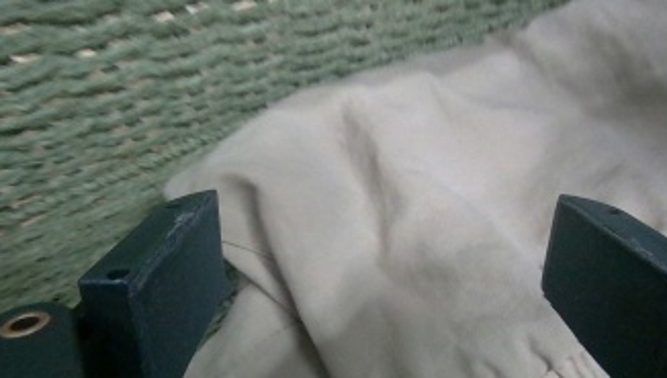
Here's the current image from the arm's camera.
- Locate the folded beige cloth with one point.
- (442,258)
